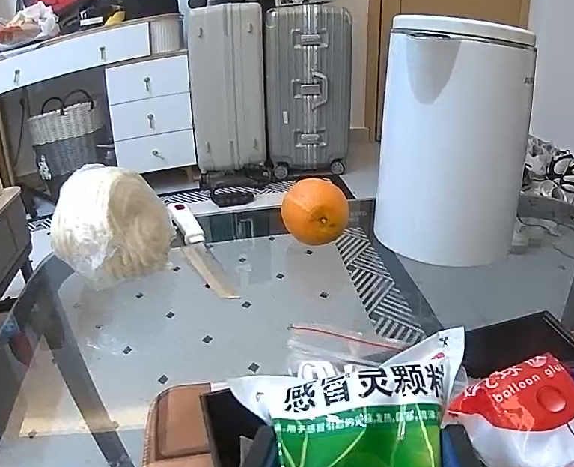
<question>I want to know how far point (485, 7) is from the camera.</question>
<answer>2.161m</answer>
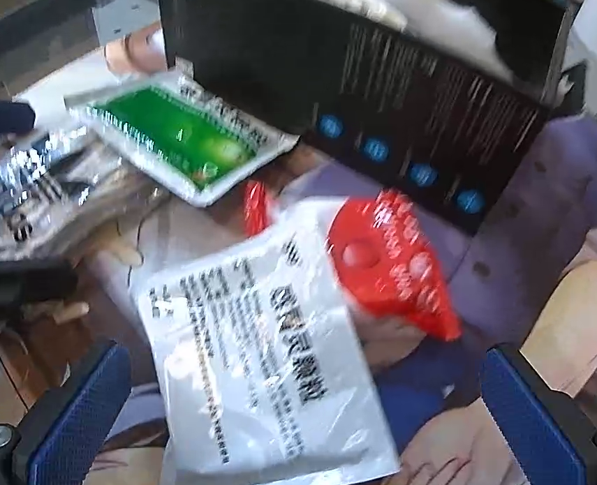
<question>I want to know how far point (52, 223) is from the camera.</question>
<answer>0.135m</answer>
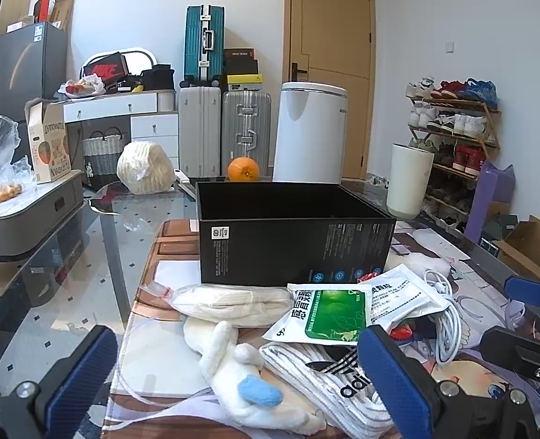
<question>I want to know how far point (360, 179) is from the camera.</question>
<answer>2.780m</answer>
